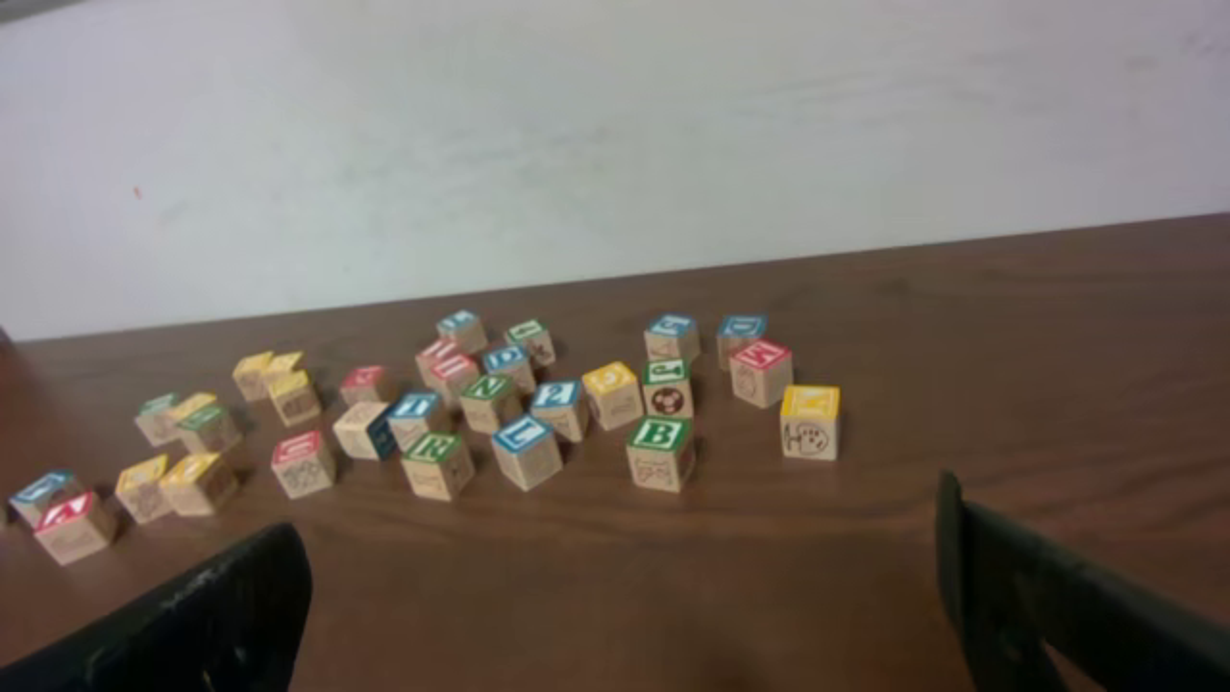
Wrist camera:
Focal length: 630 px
How wide do my fingers need to spread to hold the block near [810, 402]?
Options: 3.0 centimetres | 4.6 centimetres | 1.9 centimetres | 7.2 centimetres
3.0 centimetres
Compute the depth of the cube near [660, 441] in camera coordinates.
Options: 35.4 centimetres | 18.5 centimetres
35.4 centimetres
Before the grasp: does the cube near [660, 441] fit within a 8 centimetres grip aperture?
Options: No | Yes
Yes
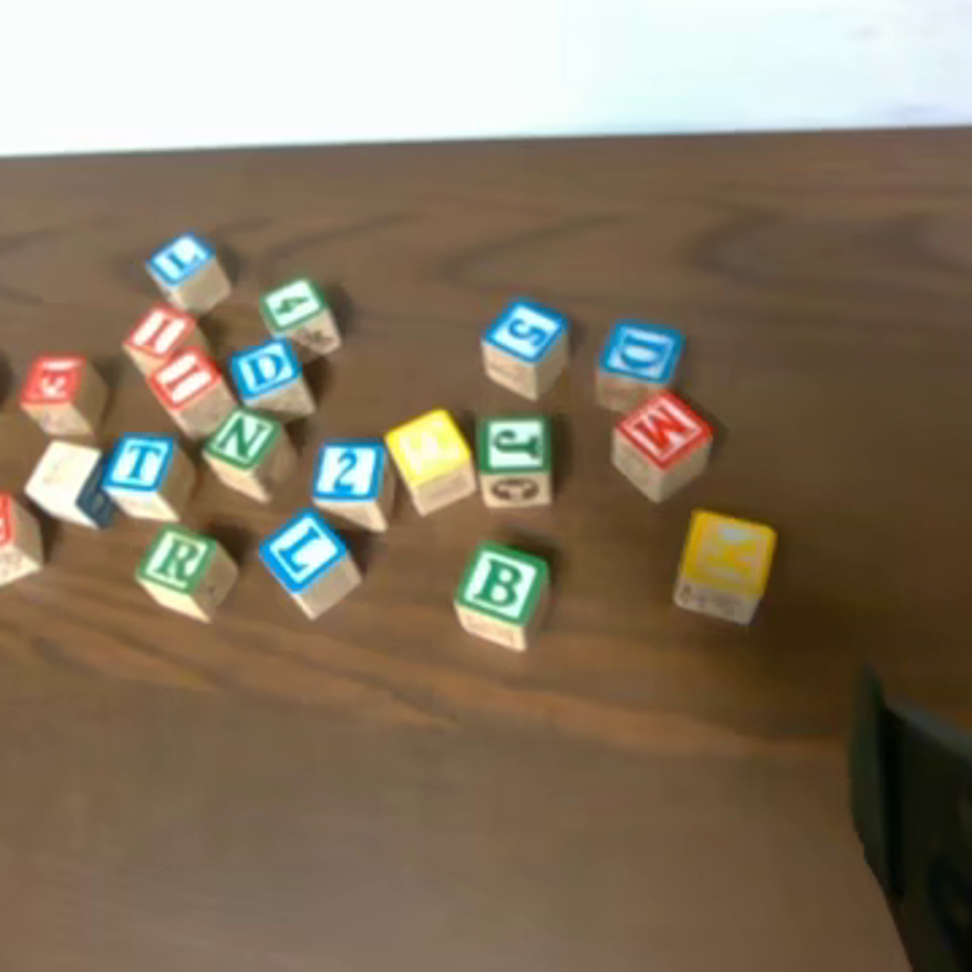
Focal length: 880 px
Compute the depth of the cube near [309, 557] in camera coordinates.
Options: 54.6 centimetres | 25.9 centimetres | 79.2 centimetres | 37.6 centimetres
37.6 centimetres
